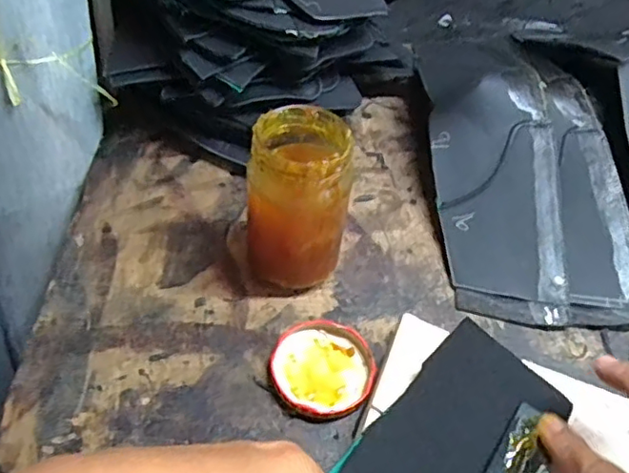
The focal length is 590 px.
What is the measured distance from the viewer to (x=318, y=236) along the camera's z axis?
0.351 meters

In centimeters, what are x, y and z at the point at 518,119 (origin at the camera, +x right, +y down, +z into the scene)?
(15.0, -8.6, 43.4)

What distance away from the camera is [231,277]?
388 mm

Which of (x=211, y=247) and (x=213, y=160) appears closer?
(x=211, y=247)

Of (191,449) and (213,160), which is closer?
(191,449)

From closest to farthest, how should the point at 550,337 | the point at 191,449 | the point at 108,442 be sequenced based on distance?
1. the point at 191,449
2. the point at 108,442
3. the point at 550,337

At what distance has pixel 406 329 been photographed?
1.147 ft

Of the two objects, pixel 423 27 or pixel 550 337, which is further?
pixel 423 27

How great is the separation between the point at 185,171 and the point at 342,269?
14.8cm

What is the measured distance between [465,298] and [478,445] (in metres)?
0.115

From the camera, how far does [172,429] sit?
0.318m

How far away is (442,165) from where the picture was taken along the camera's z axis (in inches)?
17.20

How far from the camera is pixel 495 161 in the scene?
0.426 m

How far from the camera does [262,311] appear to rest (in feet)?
1.229

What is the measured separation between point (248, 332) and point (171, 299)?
55mm

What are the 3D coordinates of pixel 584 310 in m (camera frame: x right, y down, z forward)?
(0.176, 0.048, 0.385)

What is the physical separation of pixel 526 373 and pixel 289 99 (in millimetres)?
263

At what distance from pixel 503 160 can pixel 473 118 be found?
40 millimetres

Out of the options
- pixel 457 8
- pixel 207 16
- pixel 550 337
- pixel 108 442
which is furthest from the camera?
pixel 457 8

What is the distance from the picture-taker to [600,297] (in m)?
0.388

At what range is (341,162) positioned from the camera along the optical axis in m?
0.315

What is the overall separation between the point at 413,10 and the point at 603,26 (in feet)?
0.679

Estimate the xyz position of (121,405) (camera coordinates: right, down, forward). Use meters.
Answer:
(-0.106, 0.093, 0.326)
